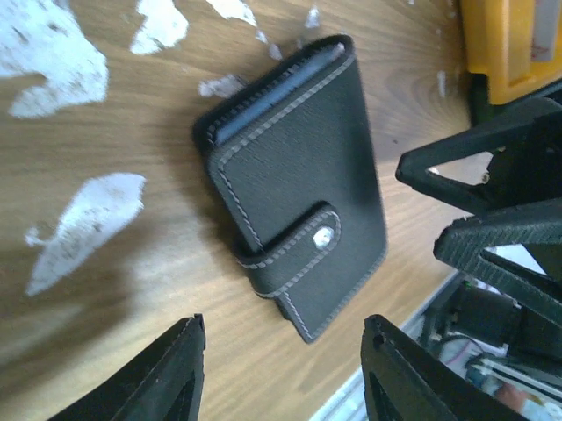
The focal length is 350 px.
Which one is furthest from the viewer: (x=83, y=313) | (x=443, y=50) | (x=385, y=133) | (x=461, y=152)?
(x=443, y=50)

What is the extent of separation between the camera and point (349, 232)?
0.15 m

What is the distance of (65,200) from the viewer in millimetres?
80

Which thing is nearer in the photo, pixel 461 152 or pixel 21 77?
pixel 21 77

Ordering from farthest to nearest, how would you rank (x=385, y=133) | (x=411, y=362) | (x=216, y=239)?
1. (x=385, y=133)
2. (x=216, y=239)
3. (x=411, y=362)

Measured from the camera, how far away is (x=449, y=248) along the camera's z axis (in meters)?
0.13

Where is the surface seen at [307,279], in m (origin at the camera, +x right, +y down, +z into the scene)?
(0.011, 0.026, 0.137)

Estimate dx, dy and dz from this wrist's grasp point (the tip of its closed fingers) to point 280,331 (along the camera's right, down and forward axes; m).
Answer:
(0.000, 0.021, 0.068)

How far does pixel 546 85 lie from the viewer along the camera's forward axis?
0.26 metres

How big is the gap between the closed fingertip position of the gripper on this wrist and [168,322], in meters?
0.04

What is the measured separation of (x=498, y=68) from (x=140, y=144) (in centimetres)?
25.7

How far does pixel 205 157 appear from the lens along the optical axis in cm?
9.4

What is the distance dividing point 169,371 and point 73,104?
2.46 inches

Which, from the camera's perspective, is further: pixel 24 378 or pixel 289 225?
pixel 289 225

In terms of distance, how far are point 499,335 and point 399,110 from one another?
0.32 meters

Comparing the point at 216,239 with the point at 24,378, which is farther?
the point at 216,239

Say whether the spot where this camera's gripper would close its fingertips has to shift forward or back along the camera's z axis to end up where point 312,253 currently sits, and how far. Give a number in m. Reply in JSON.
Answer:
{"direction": "forward", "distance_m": 0.033}

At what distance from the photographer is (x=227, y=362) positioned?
139mm

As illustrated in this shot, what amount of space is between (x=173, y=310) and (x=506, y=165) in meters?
0.17

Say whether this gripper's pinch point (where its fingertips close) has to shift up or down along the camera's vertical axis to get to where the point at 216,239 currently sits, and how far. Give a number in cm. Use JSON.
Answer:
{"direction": "up", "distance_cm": 2.6}

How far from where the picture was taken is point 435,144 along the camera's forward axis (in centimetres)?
16.3

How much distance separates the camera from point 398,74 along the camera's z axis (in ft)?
0.64

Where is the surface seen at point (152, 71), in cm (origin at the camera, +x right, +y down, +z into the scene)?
(-3.3, -3.7, 8.9)

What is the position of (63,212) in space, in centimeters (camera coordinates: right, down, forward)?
(-5.1, 0.0, 8.1)

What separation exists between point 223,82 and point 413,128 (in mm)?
162

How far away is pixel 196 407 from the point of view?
0.296ft

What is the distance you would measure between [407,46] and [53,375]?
0.715ft
